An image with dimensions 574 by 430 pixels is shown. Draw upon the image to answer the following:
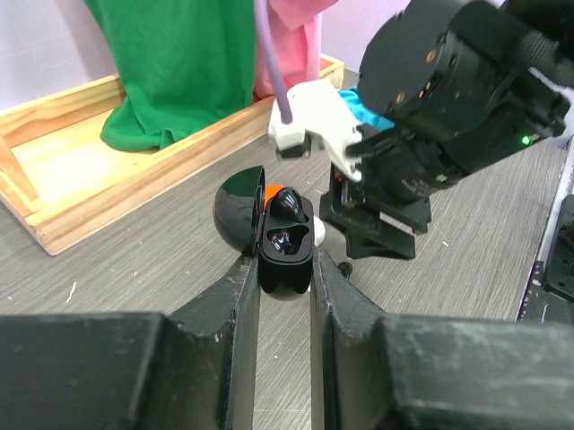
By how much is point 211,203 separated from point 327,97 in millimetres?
247

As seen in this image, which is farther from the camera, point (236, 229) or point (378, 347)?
point (236, 229)

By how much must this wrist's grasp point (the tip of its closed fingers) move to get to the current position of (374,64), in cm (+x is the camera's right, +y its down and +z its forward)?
(4.9, -9.9, 3.9)

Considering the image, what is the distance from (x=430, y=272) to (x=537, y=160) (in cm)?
34.5

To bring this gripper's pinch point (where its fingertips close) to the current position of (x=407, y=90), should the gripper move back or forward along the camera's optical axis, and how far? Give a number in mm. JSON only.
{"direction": "forward", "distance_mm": 21}

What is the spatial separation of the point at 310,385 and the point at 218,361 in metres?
0.274

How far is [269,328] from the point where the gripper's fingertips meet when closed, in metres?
0.209

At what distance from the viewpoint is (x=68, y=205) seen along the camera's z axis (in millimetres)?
360

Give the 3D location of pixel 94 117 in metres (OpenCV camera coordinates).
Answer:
(-0.306, -0.157, 0.554)

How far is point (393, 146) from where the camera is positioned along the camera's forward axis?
245 mm

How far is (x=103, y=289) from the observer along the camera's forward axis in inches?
13.87

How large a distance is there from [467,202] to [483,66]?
355 millimetres

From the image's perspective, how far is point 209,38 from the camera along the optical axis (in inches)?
17.29

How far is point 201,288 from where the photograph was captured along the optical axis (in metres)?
0.362

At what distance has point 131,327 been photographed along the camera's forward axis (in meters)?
0.034

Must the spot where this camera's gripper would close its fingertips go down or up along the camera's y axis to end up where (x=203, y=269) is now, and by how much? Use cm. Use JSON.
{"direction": "down", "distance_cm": 4.0}

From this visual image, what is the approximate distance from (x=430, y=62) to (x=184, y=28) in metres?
0.372

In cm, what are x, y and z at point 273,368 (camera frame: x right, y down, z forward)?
(-1.2, 13.5, 31.1)

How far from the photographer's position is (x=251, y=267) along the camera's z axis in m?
0.118

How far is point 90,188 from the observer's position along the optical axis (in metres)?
0.379

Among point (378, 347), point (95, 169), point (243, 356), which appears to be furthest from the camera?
point (95, 169)

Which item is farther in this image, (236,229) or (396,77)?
(396,77)

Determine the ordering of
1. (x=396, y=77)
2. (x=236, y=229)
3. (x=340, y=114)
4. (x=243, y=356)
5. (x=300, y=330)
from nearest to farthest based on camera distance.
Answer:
(x=243, y=356) → (x=236, y=229) → (x=396, y=77) → (x=340, y=114) → (x=300, y=330)

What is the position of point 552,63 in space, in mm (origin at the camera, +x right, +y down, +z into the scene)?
(134, -77, 175)

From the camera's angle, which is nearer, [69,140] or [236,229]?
[236,229]

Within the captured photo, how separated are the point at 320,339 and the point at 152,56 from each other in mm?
514

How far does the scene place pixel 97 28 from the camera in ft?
1.925
